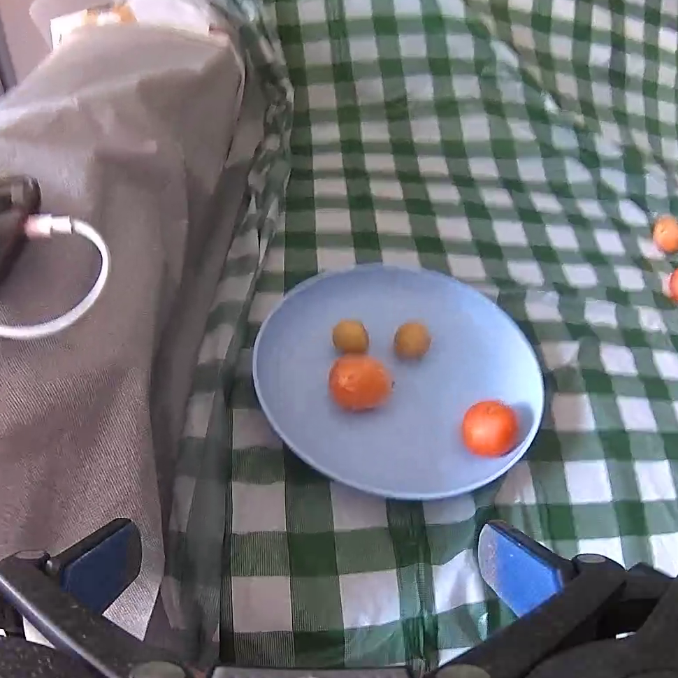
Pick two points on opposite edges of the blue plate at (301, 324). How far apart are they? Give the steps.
Actual size ≈ 19.6 cm
Edge pixels: (260, 326), (535, 436)
Size in pixels = √((535 − 260)² + (436 − 326)²) = 296 px
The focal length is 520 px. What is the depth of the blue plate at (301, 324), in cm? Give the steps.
Depth = focal length × actual size ÷ size in pixels = 520 × 19.6 ÷ 296 = 34.4 cm
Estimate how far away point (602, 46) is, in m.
0.496
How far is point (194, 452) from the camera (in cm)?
29.3
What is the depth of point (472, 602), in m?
0.267
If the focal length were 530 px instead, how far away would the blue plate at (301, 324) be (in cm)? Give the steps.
Depth = focal length × actual size ÷ size in pixels = 530 × 19.6 ÷ 296 = 35.1 cm
